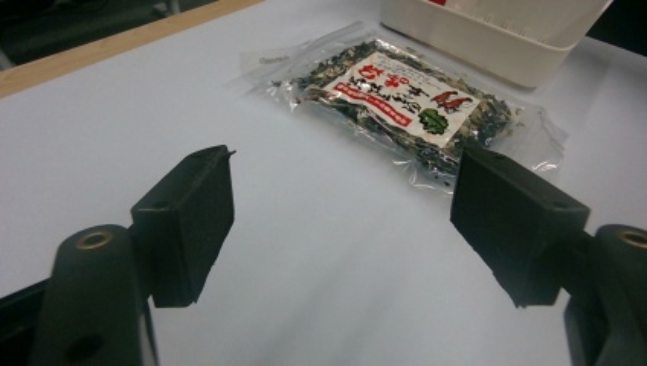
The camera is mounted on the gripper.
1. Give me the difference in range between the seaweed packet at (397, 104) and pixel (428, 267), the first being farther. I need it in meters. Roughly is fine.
0.08
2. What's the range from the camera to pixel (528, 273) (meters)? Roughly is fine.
0.08
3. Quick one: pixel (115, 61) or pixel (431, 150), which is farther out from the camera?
pixel (115, 61)
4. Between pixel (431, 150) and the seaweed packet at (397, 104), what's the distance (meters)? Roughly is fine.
0.06
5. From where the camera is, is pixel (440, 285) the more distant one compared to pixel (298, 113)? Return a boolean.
false
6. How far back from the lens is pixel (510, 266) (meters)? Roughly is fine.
0.08
